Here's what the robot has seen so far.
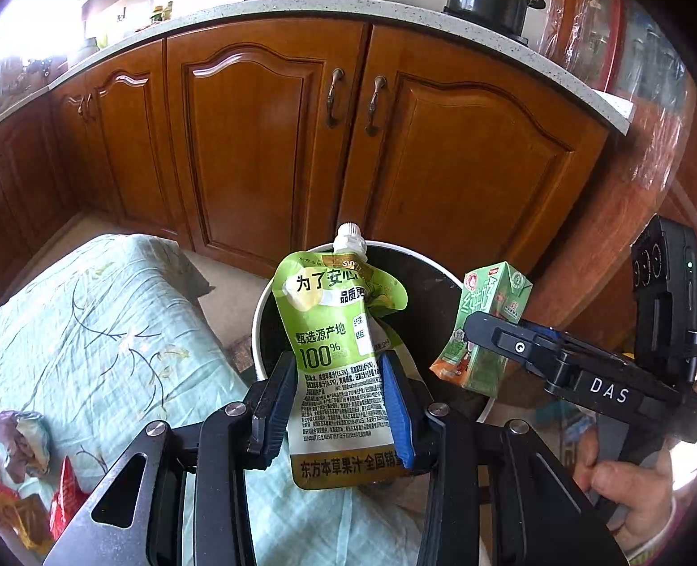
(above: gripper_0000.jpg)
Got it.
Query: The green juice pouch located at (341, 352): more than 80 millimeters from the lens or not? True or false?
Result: True.
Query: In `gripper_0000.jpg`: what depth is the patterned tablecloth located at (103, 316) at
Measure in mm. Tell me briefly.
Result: Maybe 186 millimeters.
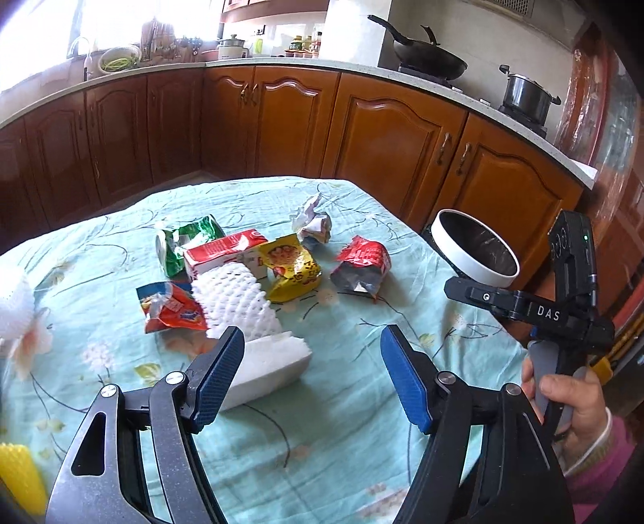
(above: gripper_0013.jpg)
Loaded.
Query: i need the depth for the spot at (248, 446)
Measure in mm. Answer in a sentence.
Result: The camera is 142 millimeters from the spot at (248, 446).
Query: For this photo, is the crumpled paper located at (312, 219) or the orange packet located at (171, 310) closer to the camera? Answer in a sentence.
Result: It's the orange packet.
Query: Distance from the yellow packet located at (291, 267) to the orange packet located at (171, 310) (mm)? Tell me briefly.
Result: ~120 millimeters
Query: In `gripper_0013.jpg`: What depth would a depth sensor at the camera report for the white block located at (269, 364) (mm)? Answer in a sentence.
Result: Its depth is about 152 millimeters.
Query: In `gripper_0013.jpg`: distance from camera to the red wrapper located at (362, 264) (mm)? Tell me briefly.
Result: 249 millimeters, roughly.
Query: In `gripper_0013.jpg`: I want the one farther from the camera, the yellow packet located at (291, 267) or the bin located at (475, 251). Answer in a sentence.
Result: It's the bin.
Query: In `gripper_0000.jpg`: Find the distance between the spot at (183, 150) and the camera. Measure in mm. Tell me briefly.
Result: 538 millimeters from the camera.
